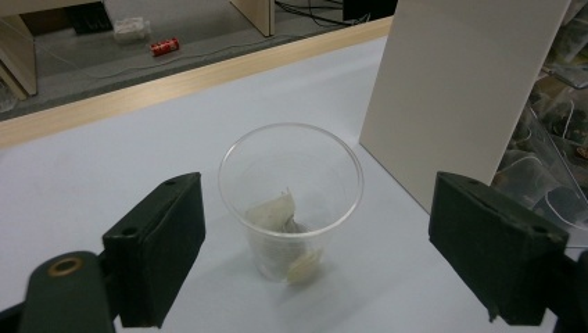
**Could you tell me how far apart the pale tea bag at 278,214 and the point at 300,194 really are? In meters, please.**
0.021 meters.

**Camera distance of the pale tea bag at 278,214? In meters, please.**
0.198 meters.

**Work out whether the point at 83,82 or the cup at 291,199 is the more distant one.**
The point at 83,82.

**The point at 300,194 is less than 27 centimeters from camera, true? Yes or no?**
Yes.

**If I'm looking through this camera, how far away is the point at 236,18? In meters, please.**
1.831 meters.

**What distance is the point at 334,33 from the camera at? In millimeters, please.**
466 millimeters.

